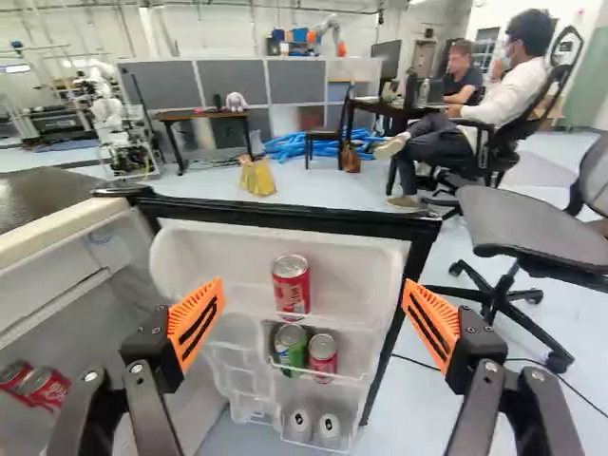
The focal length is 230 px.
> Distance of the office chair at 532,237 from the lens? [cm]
Approximately 70.7 centimetres.
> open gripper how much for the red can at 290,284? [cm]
Approximately 5.6 centimetres.
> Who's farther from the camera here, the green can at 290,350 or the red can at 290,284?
The green can.
